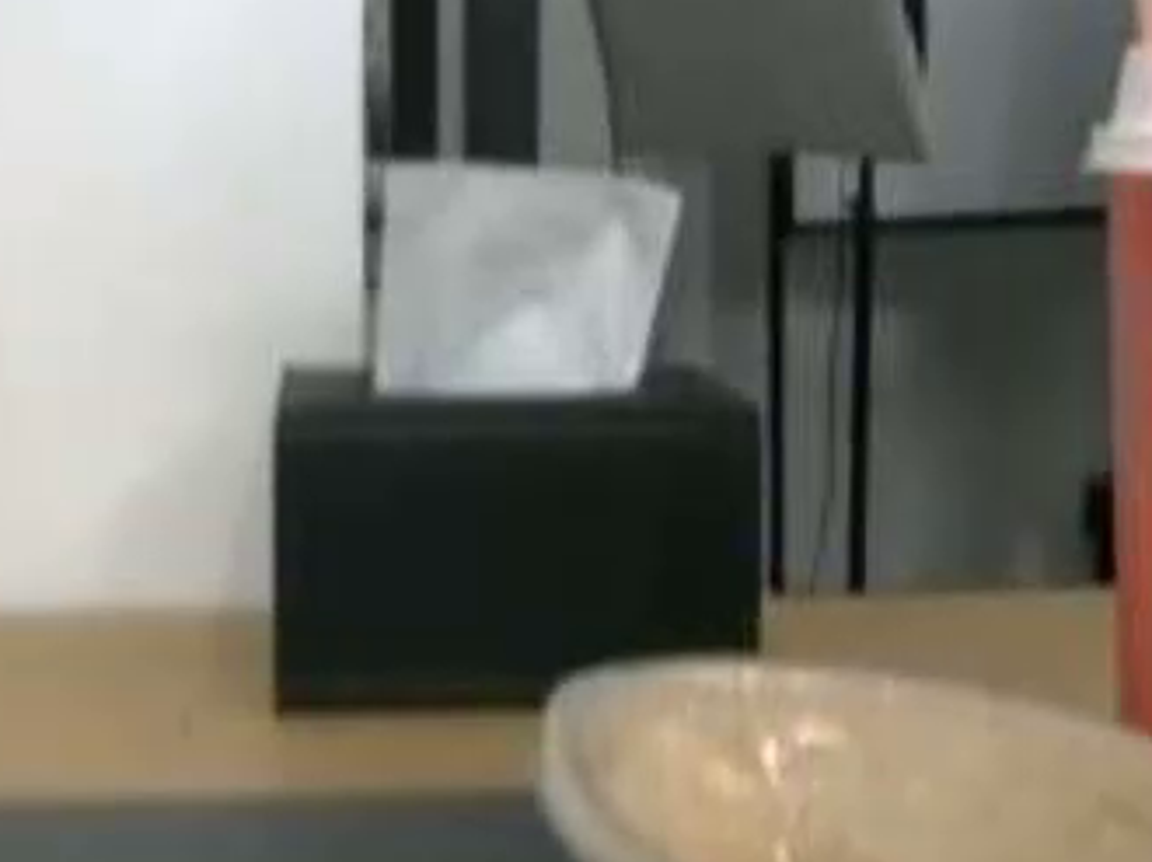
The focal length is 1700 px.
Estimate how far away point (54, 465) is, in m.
0.818
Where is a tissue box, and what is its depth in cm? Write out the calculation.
Location: (480, 553)
Edges: (277, 540), (759, 540)
Size in the image = 759 - 277 = 482 px
True size ≈ 19.2 cm
Depth = focal length × true size / size in the image = 1700 × 19.2 / 482 = 67.7 cm
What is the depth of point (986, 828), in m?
0.428
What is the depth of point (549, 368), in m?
0.719
